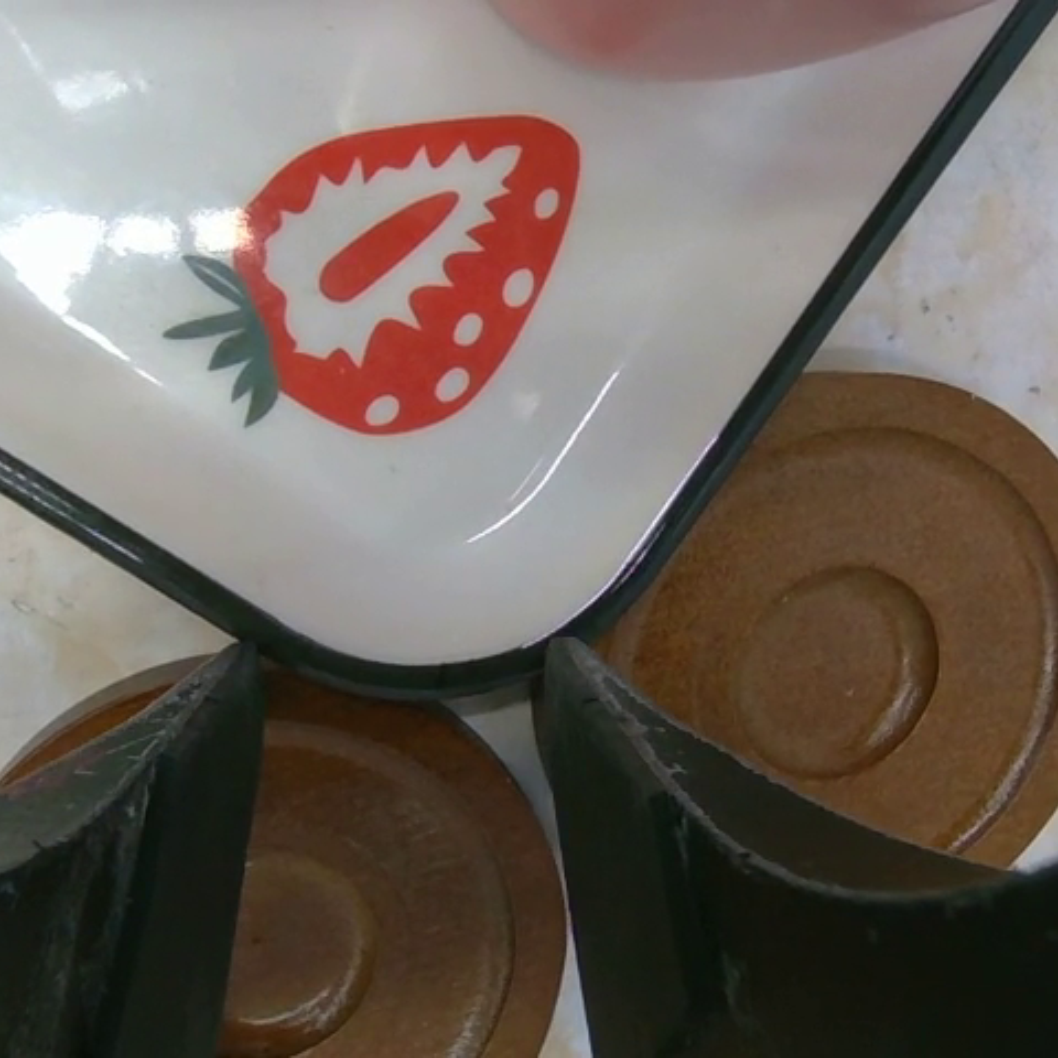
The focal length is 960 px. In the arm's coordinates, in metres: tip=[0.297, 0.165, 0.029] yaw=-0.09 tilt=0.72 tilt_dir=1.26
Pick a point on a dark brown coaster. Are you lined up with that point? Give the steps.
Dark brown coaster: at (865, 633)
Where the gripper would land if lowered straight down: (386, 637)
Gap right in the image ≈ 0.088 m
Gap up in the image ≈ -0.002 m
Image right, in the arm's axes = (cos(yaw), sin(yaw)) = (cos(-0.09), sin(-0.09)) = (0.996, -0.090)
Image up, in the arm's axes = (-sin(yaw), cos(yaw)) = (0.090, 0.996)
Move = gap right × image right + gap up × image up = 0.088 × (0.996, -0.090) + (-0.002) × (0.090, 0.996) = (0.087, -0.010) m
Target = tip + move = (0.297, 0.165) + (0.087, -0.010) = (0.384, 0.155) m
Length of the move = √(0.087² + (-0.010)²) = 0.088 m
Lined up (within 0.02 m)? 0.088 ≥ 0.02, so no
